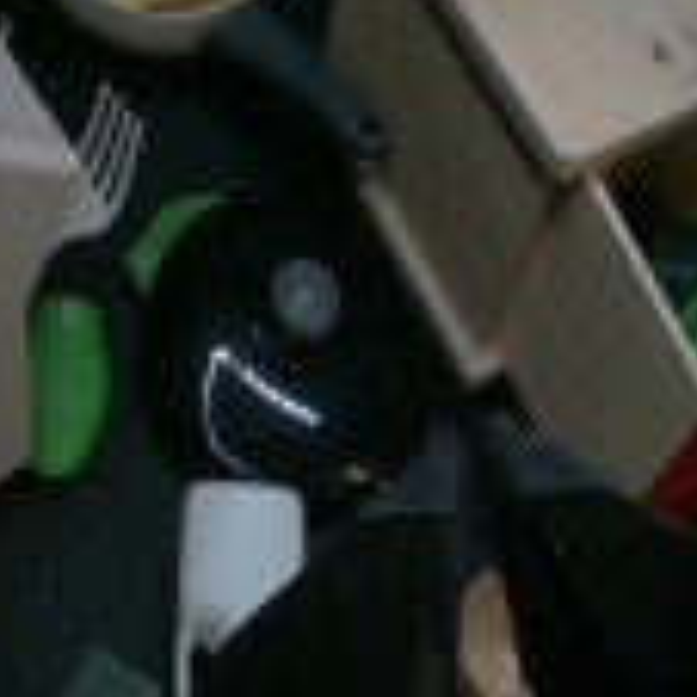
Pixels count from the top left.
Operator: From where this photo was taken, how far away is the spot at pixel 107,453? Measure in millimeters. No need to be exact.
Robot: 405 mm
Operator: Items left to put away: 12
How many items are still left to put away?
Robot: There are 12 items left to put away.
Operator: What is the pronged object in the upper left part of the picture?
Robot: A fork
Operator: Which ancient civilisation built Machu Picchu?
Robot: The Inca
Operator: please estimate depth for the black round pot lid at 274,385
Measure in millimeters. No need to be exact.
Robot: 402 mm
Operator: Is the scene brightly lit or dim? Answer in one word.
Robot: Dim
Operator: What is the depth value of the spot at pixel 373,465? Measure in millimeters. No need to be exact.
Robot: 402 mm
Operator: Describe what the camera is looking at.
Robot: A dim view looks down on a dark surface crowded with kitchen items and pale wooden boxes or panels. A shiny round black lid sits near the middle, with a green-handled fork, a white utensil and a pan handle around it. Dark gripper fingers reach in from the bottom right.
